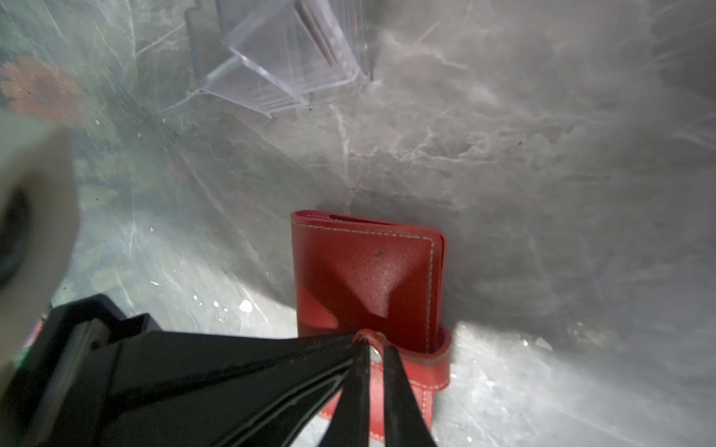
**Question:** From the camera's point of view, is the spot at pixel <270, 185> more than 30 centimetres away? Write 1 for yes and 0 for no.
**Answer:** 0

